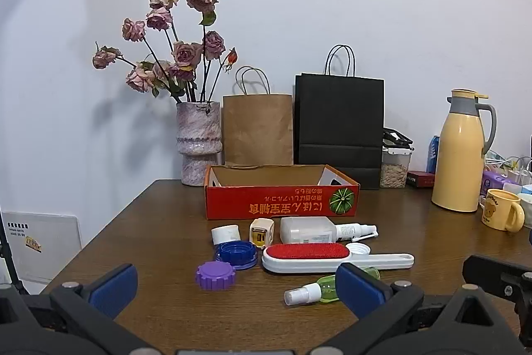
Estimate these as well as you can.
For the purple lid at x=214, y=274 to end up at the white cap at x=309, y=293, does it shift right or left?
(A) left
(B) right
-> (B)
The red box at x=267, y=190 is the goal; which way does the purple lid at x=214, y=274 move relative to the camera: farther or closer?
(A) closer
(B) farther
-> (B)
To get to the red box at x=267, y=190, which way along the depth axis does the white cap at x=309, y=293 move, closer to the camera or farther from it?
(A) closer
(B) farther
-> (B)
